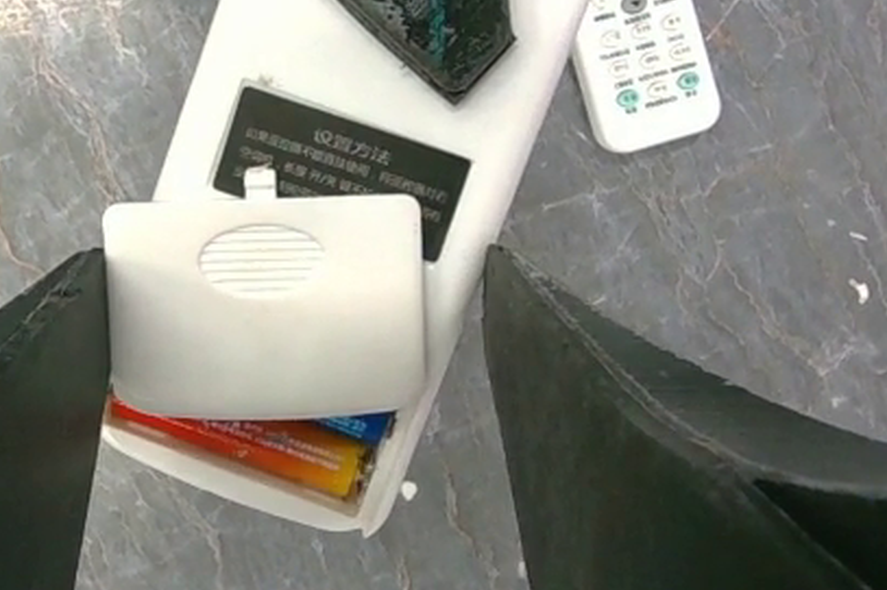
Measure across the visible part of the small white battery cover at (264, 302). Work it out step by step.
Physical size ≈ 3.9 cm
Edge pixels: (260, 168), (269, 416)
Apparent size = √((269 − 260)² + (416 − 168)²) = 248 px
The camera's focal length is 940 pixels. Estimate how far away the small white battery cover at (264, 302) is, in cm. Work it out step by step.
Distance = focal length × physical size ÷ apparent size = 940 × 3.9 ÷ 248 = 14.8 cm
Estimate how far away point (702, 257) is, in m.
0.378
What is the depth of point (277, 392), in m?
0.146
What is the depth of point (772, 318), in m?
0.380
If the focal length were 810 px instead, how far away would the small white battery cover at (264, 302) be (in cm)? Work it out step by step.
Distance = focal length × physical size ÷ apparent size = 810 × 3.9 ÷ 248 = 12.7 cm
